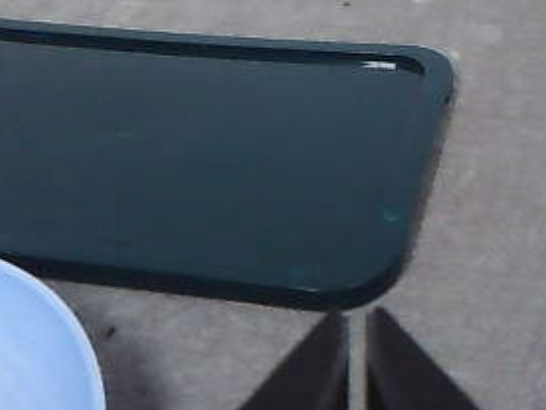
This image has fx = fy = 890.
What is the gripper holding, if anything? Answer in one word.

Nothing

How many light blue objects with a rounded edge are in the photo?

There is one light blue object with a rounded edge.

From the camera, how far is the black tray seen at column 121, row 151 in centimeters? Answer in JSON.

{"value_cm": 36.7}

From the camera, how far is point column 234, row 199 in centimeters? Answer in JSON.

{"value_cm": 33.6}

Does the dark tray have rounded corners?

Yes, the corners of the dark tray are rounded.

